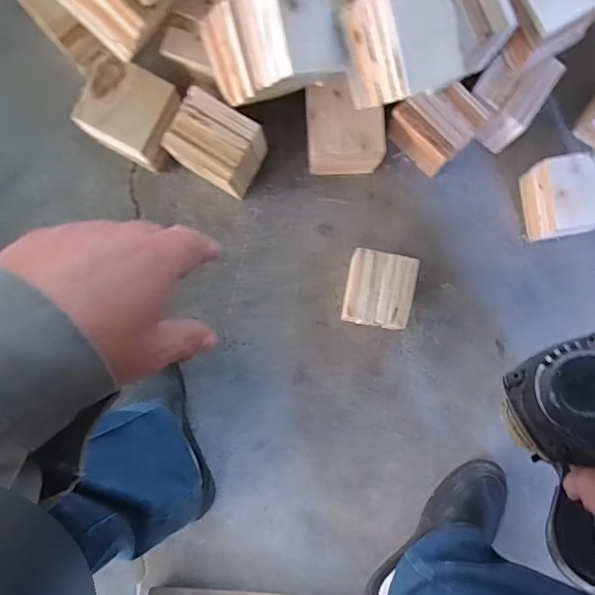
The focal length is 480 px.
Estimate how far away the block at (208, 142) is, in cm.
63.7
